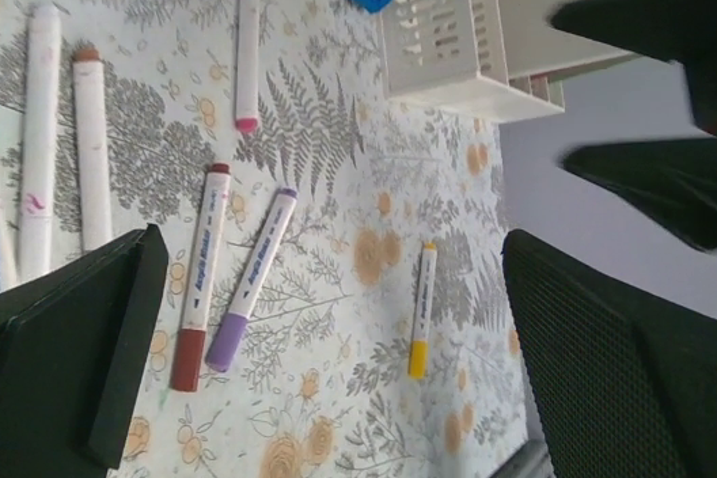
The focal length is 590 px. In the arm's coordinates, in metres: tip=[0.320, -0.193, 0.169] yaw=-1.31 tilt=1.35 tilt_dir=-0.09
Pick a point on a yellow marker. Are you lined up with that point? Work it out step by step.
Yellow marker: pixel (421, 332)
Going straight down, the gripper lands at: (3, 271)
Gap right in the picture ~ 0.367 m
Gap up in the picture ~ -0.021 m
Picture right, in the arm's axes = (cos(yaw), sin(yaw)) = (cos(-1.31), sin(-1.31)) = (0.258, -0.966)
Picture up, in the arm's axes = (-sin(yaw), cos(yaw)) = (0.966, 0.258)
Move = gap right * picture right + gap up * picture up = 0.367 * (0.258, -0.966) + (-0.021) * (0.966, 0.258) = (0.074, -0.360) m
Target = tip + move = (0.320, -0.193) + (0.074, -0.360) = (0.394, -0.553) m
Length of the move = sqrt(0.074**2 + (-0.360)**2) = 0.368 m
Lined up (within 0.02 m)? 0.368 >= 0.02, so no
